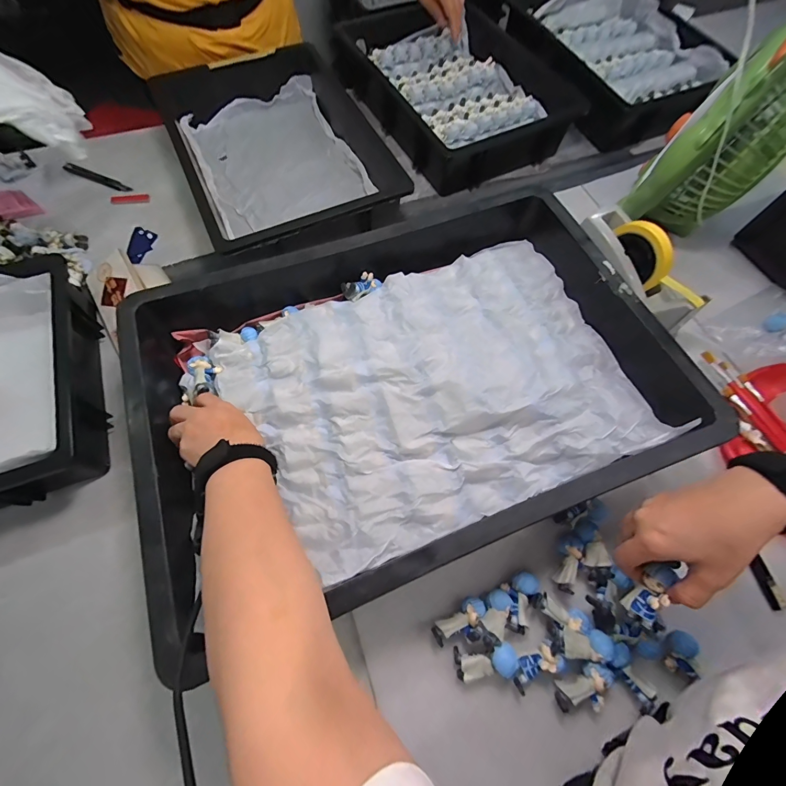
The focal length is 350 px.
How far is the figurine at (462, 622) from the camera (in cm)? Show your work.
Edge pixels: (435, 639), (484, 601)
Actual size ~ 6.7 cm
Size in the image = sqrt((484 - 435)**2 + (639 - 601)**2) = 62 px
Depth = focal length * actual size / size in the image = 350 * 6.7 / 62 = 37.8 cm
